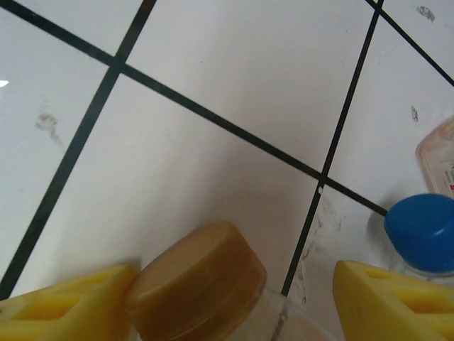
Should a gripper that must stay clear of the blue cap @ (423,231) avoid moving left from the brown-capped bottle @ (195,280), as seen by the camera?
no

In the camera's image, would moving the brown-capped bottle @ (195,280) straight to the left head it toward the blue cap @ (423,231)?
no

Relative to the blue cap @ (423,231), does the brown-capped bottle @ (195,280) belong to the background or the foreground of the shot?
the foreground

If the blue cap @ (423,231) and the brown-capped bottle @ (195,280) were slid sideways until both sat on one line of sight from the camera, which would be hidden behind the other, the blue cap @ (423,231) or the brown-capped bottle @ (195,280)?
the blue cap

